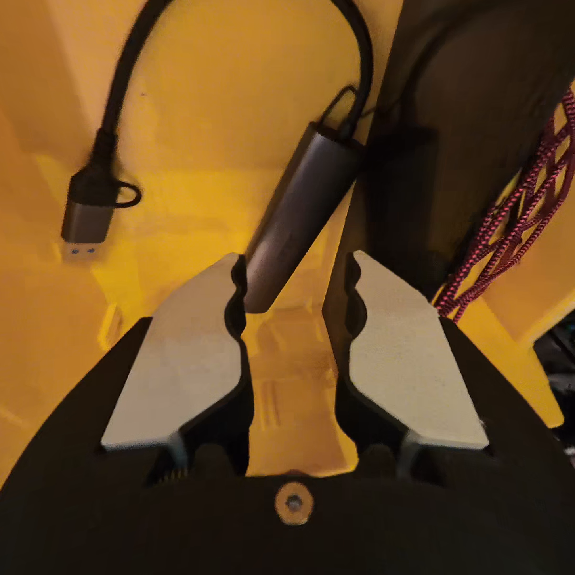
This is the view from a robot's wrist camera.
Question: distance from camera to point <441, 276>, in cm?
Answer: 9.8

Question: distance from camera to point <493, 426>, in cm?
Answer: 6.3

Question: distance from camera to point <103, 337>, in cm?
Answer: 18.0

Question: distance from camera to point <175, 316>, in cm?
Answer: 9.3

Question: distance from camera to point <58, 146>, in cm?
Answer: 12.3

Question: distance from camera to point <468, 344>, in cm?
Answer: 8.1

